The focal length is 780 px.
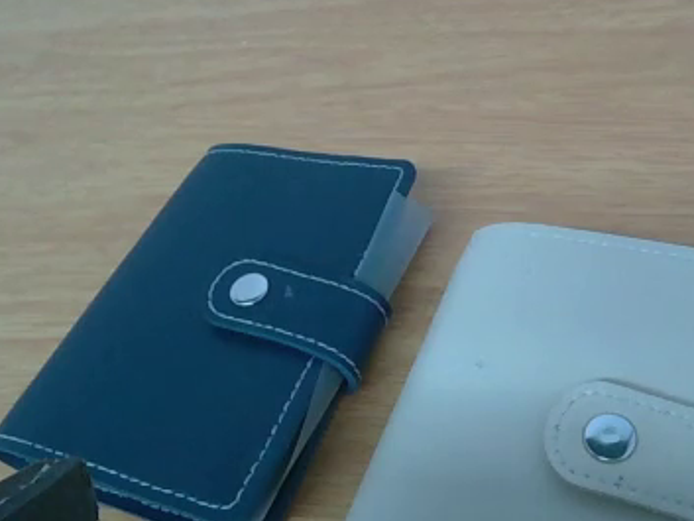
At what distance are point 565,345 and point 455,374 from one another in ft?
0.079

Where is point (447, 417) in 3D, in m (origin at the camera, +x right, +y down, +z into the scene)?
(0.021, 0.032, 0.159)

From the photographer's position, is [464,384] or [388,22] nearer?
[464,384]

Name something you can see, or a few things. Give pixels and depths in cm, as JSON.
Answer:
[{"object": "small dark blue wallet", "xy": [223, 343], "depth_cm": 18.7}, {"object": "pale beige card holder", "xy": [577, 474], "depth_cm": 13.8}]

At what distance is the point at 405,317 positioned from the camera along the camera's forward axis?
7.94 inches

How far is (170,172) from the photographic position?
10.59 inches

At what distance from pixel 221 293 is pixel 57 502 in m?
0.103

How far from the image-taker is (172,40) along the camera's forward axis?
32.8 centimetres

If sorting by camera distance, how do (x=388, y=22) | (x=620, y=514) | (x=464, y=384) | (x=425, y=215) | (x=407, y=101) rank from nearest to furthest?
(x=620, y=514) < (x=464, y=384) < (x=425, y=215) < (x=407, y=101) < (x=388, y=22)

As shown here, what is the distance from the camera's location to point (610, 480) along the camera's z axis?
13.6cm

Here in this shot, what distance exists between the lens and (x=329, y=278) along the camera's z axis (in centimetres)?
19.0

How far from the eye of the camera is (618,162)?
0.216m

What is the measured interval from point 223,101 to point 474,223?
0.390ft

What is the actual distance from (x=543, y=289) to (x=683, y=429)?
0.044m

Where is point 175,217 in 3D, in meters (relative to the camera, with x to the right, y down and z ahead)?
(-0.047, -0.012, 0.224)

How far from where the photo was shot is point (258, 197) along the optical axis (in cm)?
21.7

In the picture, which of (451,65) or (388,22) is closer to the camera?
(451,65)

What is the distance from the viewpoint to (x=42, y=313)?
0.240 metres
